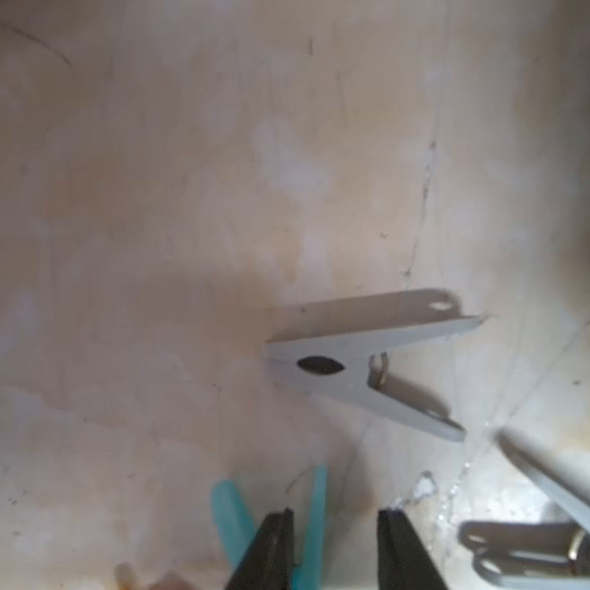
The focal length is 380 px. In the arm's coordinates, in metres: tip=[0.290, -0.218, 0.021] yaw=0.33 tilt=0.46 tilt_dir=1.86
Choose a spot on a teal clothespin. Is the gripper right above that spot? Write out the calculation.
Teal clothespin: pixel (306, 568)
Spot straight below the gripper: (329, 508)
Offset right in the image ≈ -0.007 m
Offset up in the image ≈ -0.014 m
Image right, in the arm's axes = (cos(yaw), sin(yaw)) = (cos(0.33), sin(0.33)) = (0.946, 0.324)
Image up, in the arm's axes = (-sin(yaw), cos(yaw)) = (-0.324, 0.946)
Move = offset right × image right + offset up × image up = -0.007 × (0.946, 0.324) + (-0.014) × (-0.324, 0.946) = (-0.002, -0.016) m
New position = tip + move = (0.290, -0.218) + (-0.002, -0.016) = (0.288, -0.234) m
Length of the move = √((-0.002)² + (-0.016)²) = 0.016 m
Lined up (within 0.02 m)? 0.016 < 0.02, so yes
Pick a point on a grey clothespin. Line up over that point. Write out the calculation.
Grey clothespin: pixel (365, 364)
Spot straight below the gripper: (329, 508)
Offset right in the image ≈ 0.008 m
Offset up in the image ≈ 0.039 m
Image right, in the arm's axes = (cos(yaw), sin(yaw)) = (cos(0.33), sin(0.33)) = (0.946, 0.324)
Image up, in the arm's axes = (-sin(yaw), cos(yaw)) = (-0.324, 0.946)
Move = offset right × image right + offset up × image up = 0.008 × (0.946, 0.324) + 0.039 × (-0.324, 0.946) = (-0.005, 0.039) m
New position = tip + move = (0.290, -0.218) + (-0.005, 0.039) = (0.285, -0.179) m
Length of the move = √((-0.005)² + 0.039²) = 0.039 m
Lined up before the move (within 0.02 m)? 0.039 ≥ 0.02, so no
